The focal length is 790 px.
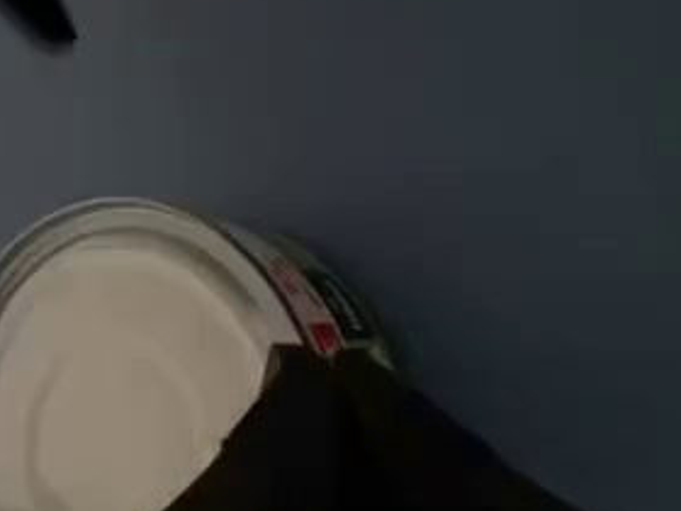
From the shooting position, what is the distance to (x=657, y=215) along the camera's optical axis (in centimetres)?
12.7

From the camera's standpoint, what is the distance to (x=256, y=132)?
0.518 feet

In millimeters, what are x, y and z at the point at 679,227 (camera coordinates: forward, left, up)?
(125, -52, 4)

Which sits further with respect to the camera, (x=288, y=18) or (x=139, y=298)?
(x=288, y=18)

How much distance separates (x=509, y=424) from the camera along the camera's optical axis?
134mm

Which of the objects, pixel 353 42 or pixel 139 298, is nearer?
pixel 139 298

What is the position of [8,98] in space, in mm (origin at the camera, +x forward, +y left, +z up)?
(188, 82, 39)

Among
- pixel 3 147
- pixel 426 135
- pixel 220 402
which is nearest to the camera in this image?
pixel 220 402

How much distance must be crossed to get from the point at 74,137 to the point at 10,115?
22mm

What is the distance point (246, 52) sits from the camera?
16.0 centimetres

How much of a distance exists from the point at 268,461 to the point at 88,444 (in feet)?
0.220

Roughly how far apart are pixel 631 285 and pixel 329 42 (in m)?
0.070

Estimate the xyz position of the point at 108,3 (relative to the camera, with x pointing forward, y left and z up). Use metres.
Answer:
(0.177, 0.054, 0.058)

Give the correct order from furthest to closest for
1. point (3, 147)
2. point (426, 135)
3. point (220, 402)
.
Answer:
point (3, 147) → point (426, 135) → point (220, 402)

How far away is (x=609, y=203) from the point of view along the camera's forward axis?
0.426 feet

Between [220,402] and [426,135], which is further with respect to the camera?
[426,135]

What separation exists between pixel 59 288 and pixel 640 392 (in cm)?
9.5

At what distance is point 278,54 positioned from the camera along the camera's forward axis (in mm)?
157

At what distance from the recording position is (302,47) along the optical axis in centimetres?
15.5

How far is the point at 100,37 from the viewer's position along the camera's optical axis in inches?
6.96

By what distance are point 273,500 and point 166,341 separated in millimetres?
61

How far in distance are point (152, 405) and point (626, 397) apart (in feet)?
0.244

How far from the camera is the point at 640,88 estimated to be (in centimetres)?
12.9
